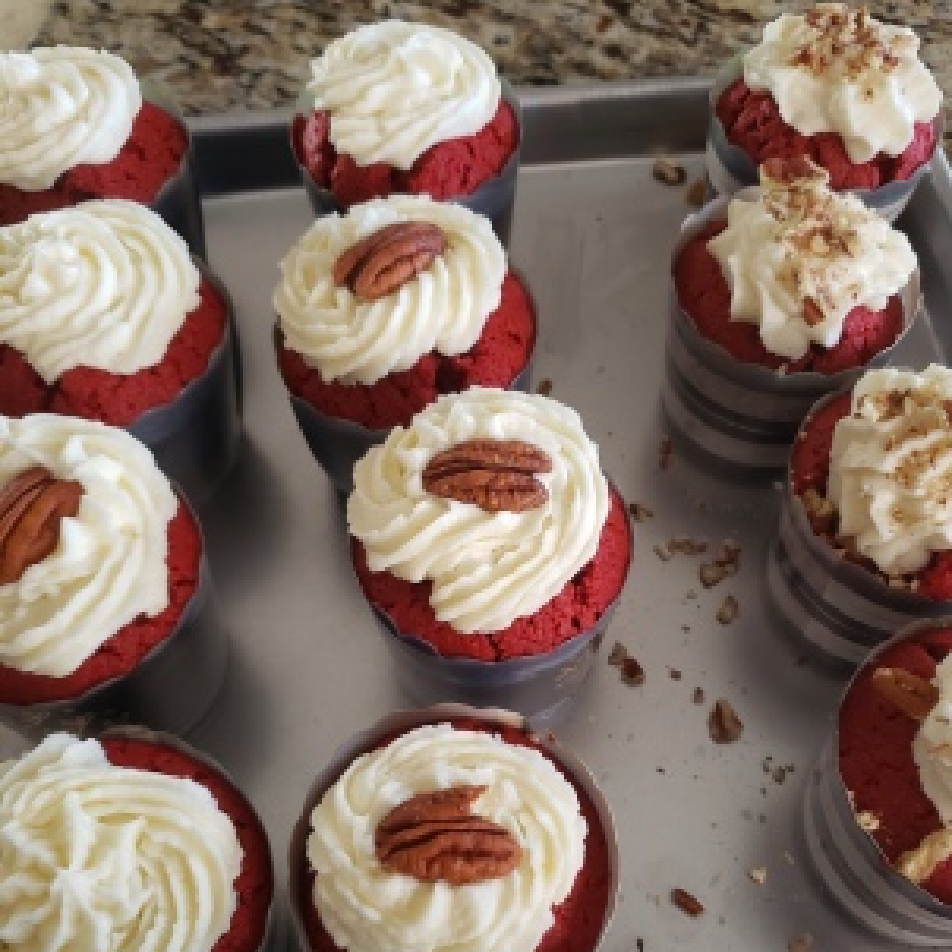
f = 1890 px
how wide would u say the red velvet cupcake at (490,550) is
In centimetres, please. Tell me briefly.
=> Close to 6.0 centimeters.
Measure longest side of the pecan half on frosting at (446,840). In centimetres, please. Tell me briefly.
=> I make the pecan half on frosting at (446,840) about 2.9 centimeters.
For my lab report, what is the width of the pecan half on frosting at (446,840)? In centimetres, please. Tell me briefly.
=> Just about 1.8 centimeters.
